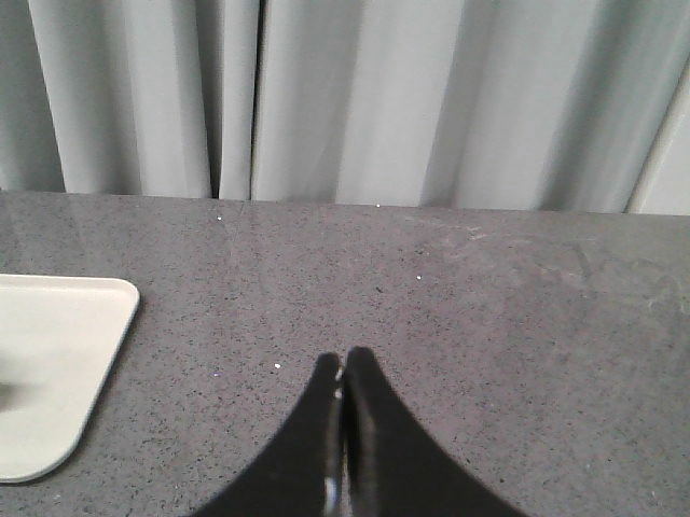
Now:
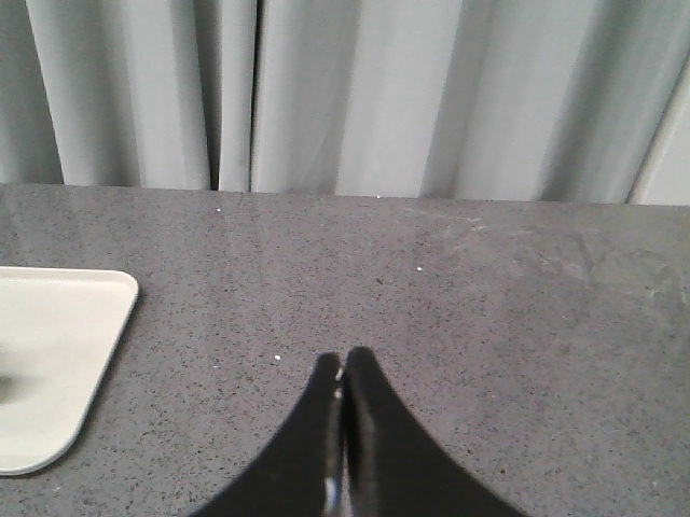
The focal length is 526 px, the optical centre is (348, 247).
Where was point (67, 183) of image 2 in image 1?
[69, 191]
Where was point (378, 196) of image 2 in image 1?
[378, 205]
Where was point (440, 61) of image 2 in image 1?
[439, 72]
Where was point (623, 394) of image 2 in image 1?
[622, 404]
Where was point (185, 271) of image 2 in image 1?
[186, 279]
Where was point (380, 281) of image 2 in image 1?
[379, 290]
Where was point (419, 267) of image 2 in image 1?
[419, 276]
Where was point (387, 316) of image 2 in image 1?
[387, 324]
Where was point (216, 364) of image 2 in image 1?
[216, 372]
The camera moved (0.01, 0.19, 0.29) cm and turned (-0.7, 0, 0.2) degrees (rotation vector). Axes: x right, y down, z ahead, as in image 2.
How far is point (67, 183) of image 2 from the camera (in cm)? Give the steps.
Match in image 1: (69, 191)
Lens distortion: small
Corrected for the turn = (69, 191) rotated by (0.7, 0, -0.2) degrees = (68, 185)
Disparity in y = 185 - 183 = 2 px, too small to triangulate
Estimated depth ≈ 71.6 cm
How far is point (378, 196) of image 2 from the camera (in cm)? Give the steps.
Match in image 1: (378, 205)
Lens distortion: small
Corrected for the turn = (378, 205) rotated by (0.7, 0, -0.2) degrees = (378, 198)
Disparity in y = 198 - 196 = 2 px, too small to triangulate
Estimated depth ≈ 75.7 cm
